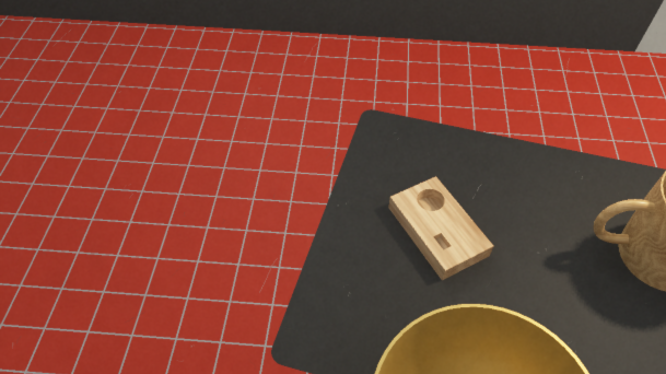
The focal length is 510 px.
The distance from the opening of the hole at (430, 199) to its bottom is 1.6 centimeters.
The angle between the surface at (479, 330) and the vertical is 15 deg.
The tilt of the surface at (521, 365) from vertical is 28 deg.
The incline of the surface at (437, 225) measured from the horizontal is 0 deg.
